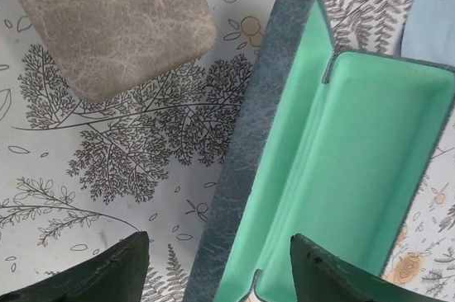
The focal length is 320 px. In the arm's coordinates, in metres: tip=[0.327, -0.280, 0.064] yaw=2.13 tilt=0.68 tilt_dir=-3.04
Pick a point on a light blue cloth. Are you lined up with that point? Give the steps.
Light blue cloth: pixel (444, 32)
Where the gripper would land if it went straight down: (217, 240)
Error right in the image ≈ 0.173 m
Error up in the image ≈ 0.111 m
Image right, in the arm's axes = (cos(yaw), sin(yaw)) = (cos(2.13), sin(2.13)) = (-0.531, 0.848)
Image up, in the arm's axes = (-sin(yaw), cos(yaw)) = (-0.848, -0.531)
Move = error right × image right + error up × image up = 0.173 × (-0.531, 0.848) + 0.111 × (-0.848, -0.531) = (-0.186, 0.088) m
Goal = tip + move = (0.327, -0.280) + (-0.186, 0.088) = (0.141, -0.192) m
Distance to move = √((-0.186)² + 0.088²) = 0.206 m
Lined up (within 0.02 m)? 0.206 ≥ 0.02, so no
